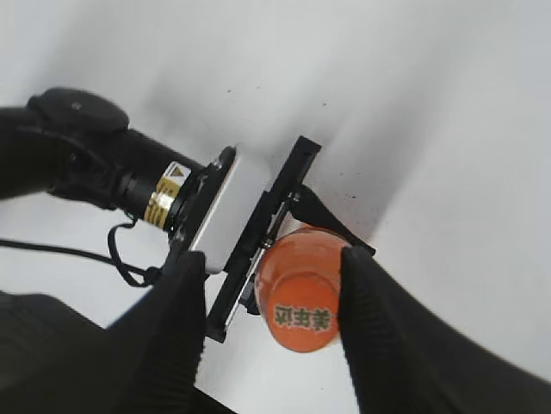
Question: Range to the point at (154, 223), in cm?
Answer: Its depth is about 28.6 cm.

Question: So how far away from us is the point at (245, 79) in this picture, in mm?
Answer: It's 421 mm away.

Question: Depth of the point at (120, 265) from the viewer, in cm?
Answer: It's 33.5 cm away.

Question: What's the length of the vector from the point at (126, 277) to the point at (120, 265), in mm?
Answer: About 12 mm.

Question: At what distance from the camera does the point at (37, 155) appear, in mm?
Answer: Close to 247 mm.

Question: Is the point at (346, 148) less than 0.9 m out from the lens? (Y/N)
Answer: Y.

